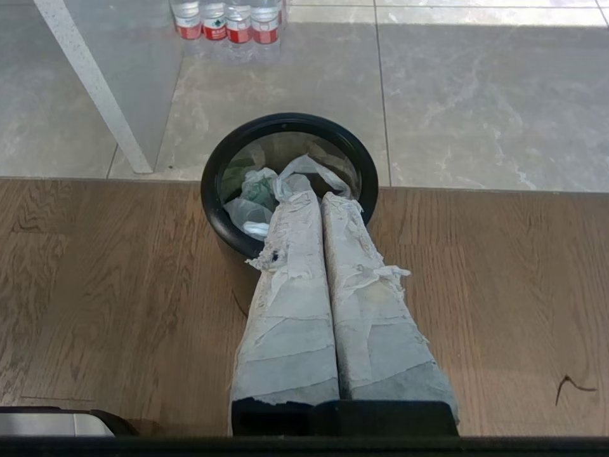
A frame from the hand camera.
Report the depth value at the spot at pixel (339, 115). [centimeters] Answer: 96.6 cm
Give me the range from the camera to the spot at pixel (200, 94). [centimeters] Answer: 99.1 cm
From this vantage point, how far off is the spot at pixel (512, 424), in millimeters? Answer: 682 mm
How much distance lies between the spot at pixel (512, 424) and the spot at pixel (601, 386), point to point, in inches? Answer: 7.0 in
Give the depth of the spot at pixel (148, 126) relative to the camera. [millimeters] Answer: 837 mm
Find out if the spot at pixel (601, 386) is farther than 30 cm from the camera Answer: yes
